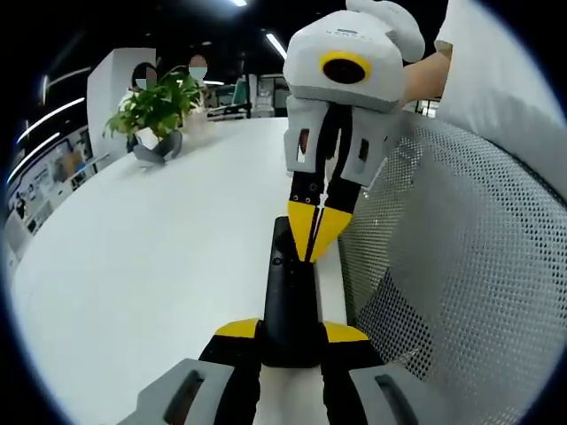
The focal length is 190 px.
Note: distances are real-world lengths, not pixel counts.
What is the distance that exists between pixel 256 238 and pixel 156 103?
57.1 cm

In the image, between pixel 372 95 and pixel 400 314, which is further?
pixel 400 314

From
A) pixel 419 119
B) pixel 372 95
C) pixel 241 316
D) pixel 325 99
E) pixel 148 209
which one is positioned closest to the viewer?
pixel 372 95

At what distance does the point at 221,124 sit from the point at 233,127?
262 mm

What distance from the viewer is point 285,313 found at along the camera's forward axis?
125mm

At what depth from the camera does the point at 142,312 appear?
117 millimetres

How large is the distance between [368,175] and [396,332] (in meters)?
0.133

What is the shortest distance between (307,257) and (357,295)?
0.070 m

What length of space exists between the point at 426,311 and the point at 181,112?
728 millimetres

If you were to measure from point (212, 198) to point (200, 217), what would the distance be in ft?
0.161

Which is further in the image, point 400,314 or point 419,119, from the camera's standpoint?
point 419,119

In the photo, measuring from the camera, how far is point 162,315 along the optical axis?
0.120m

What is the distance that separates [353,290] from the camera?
180 mm

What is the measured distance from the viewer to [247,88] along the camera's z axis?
1274mm

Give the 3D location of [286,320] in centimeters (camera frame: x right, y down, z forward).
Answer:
(-0.4, 6.5, 12.2)

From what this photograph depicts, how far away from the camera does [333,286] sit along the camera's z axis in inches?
6.08

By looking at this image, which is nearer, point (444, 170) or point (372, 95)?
point (372, 95)

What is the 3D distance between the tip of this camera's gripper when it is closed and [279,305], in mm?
12

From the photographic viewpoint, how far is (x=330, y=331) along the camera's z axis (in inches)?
3.46

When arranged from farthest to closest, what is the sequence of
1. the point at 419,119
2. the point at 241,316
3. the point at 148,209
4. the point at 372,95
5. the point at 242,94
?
the point at 242,94
the point at 148,209
the point at 419,119
the point at 241,316
the point at 372,95

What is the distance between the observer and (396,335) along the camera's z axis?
0.123m

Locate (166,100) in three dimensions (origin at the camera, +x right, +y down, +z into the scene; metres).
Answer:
(-0.373, -0.379, 0.362)

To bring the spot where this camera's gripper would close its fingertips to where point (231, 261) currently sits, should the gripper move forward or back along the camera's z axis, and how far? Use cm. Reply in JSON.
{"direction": "forward", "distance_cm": 5.1}

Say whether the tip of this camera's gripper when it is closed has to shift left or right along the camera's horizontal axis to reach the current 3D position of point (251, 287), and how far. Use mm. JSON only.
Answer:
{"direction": "left", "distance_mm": 33}

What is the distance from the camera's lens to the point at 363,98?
96 millimetres

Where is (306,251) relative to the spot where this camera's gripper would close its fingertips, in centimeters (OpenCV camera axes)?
(1.4, -3.1, 3.0)

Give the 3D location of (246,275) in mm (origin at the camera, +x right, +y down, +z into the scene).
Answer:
(-42, 44, 164)
